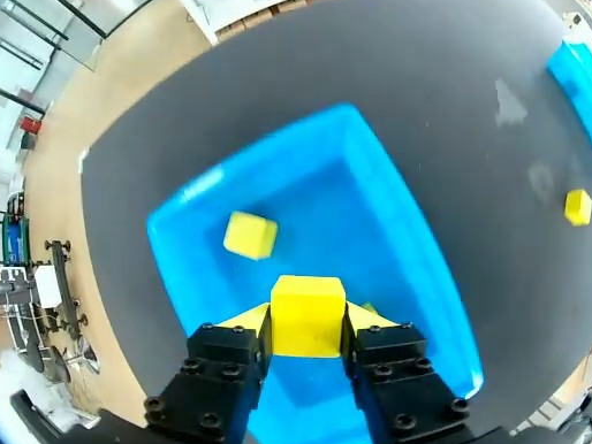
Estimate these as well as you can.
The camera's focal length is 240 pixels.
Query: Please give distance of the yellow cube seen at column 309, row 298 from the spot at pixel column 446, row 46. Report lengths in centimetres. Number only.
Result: 31.9
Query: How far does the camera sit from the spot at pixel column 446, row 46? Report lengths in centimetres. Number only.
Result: 19.6
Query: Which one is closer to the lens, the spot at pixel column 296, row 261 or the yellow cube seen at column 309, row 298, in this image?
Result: yellow cube seen at column 309, row 298
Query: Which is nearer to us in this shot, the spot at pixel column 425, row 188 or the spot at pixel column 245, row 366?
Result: spot at pixel column 245, row 366
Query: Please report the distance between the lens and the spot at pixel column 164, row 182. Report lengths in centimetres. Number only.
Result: 24.0
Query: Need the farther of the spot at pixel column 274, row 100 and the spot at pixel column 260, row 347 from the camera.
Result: spot at pixel column 274, row 100
